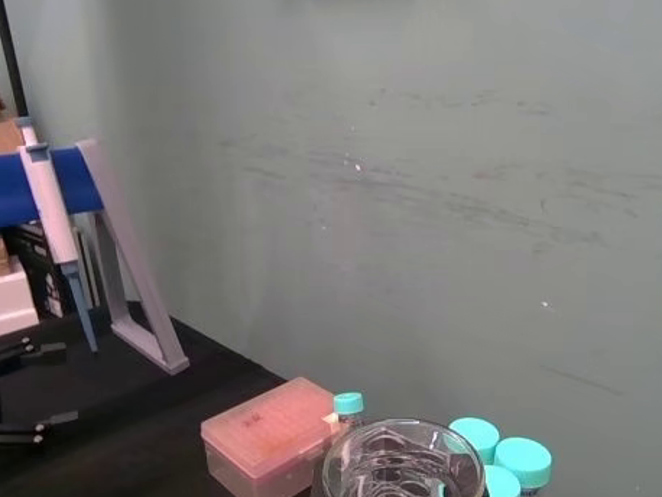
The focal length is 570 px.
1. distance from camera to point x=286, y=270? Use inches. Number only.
42.9
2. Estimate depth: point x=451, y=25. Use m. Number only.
0.711
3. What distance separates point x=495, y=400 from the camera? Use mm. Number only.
798
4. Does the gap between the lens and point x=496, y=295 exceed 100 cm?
No
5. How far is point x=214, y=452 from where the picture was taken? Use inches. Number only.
19.3
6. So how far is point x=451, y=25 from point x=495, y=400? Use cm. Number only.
51.1
